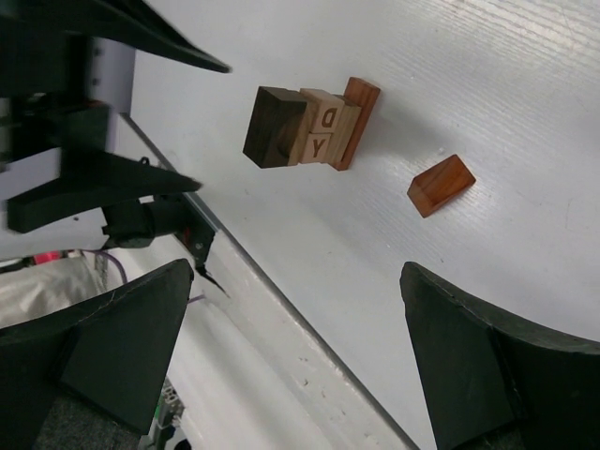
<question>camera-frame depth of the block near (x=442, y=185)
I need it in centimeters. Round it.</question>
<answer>That's 31 centimeters.</answer>
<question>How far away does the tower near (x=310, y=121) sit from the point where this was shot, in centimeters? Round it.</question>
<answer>The depth is 31 centimeters.</answer>
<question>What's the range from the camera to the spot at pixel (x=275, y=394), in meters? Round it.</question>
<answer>Its depth is about 0.59 meters.</answer>
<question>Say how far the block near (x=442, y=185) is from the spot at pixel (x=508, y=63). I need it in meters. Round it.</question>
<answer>About 0.10 meters.</answer>
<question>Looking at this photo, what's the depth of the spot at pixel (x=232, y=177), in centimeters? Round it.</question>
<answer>54 centimeters.</answer>
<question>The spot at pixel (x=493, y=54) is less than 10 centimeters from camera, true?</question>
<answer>no</answer>
